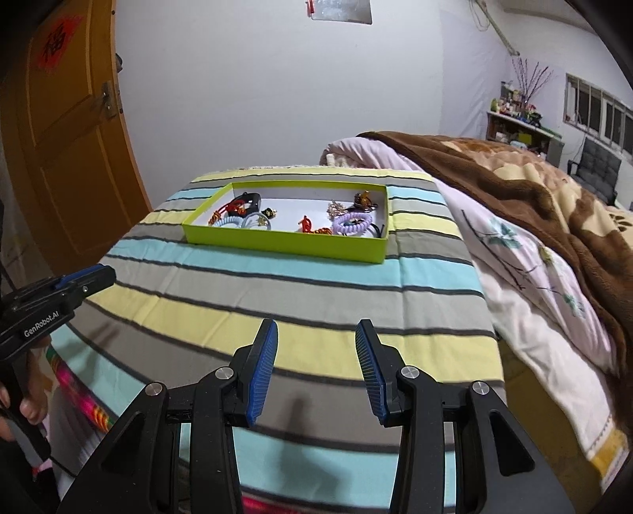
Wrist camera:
### What is the depth value of point 135,259? Use m.
0.313 metres

### What is the depth value of point 493,118? Use m.
1.512 metres

### What is the depth value of point 509,209? Use m.
0.447 metres

### What is the depth value of point 192,416? Use m.
0.055 metres

### What is the depth value of point 490,109? Use m.
1.483 metres

### What is the depth value of point 211,319? Use m.
0.223 metres

